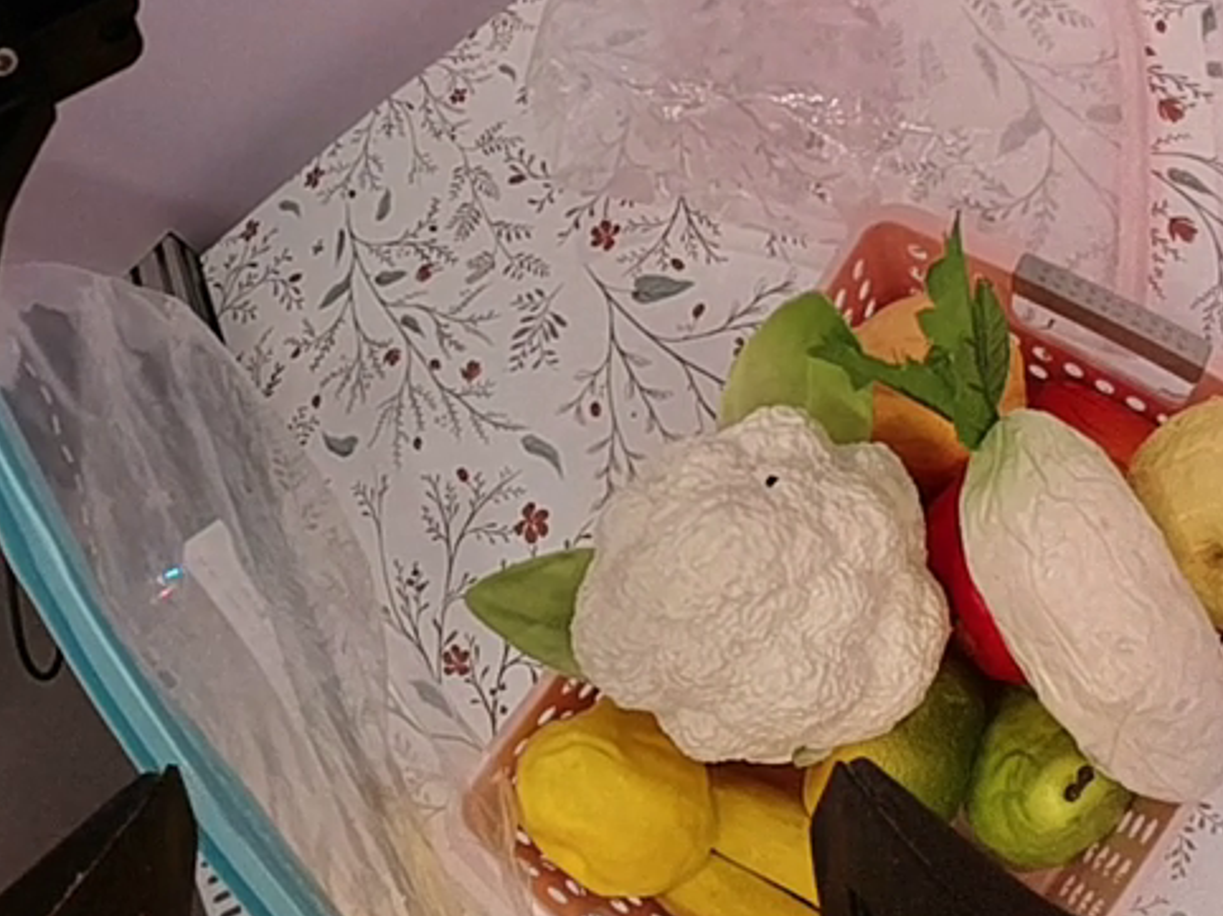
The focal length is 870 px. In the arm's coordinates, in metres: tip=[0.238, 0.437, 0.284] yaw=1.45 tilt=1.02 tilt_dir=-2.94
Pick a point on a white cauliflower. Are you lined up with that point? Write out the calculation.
White cauliflower: pixel (759, 602)
Spot straight below the gripper: (813, 791)
Error right in the image ≈ 0.011 m (as if seen from straight overhead; perspective puts the point's pixel left of the landing spot)
Error up in the image ≈ 0.053 m
Image right, in the arm's axes = (cos(yaw), sin(yaw)) = (cos(1.45), sin(1.45)) = (0.121, 0.993)
Image up, in the arm's axes = (-sin(yaw), cos(yaw)) = (-0.993, 0.121)
Move = error right · image right + error up · image up = 0.011 · (0.121, 0.993) + 0.053 · (-0.993, 0.121) = (-0.051, 0.017) m
New position = tip + move = (0.238, 0.437) + (-0.051, 0.017) = (0.187, 0.454) m
Distance to move = √((-0.051)² + 0.017²) = 0.054 m
Lined up (within 0.02 m)? 0.054 ≥ 0.02, so no
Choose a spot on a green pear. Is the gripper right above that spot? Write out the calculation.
Green pear: pixel (1041, 805)
Spot straight below the gripper: (813, 791)
Error right in the image ≈ 0.083 m
Error up in the image ≈ -0.016 m
Image right, in the arm's axes = (cos(yaw), sin(yaw)) = (cos(1.45), sin(1.45)) = (0.121, 0.993)
Image up, in the arm's axes = (-sin(yaw), cos(yaw)) = (-0.993, 0.121)
Move = error right · image right + error up · image up = 0.083 · (0.121, 0.993) + (-0.016) · (-0.993, 0.121) = (0.026, 0.080) m
New position = tip + move = (0.238, 0.437) + (0.026, 0.080) = (0.264, 0.517) m
Distance to move = √(0.026² + 0.080²) = 0.084 m
Lined up (within 0.02 m)? 0.084 ≥ 0.02, so no
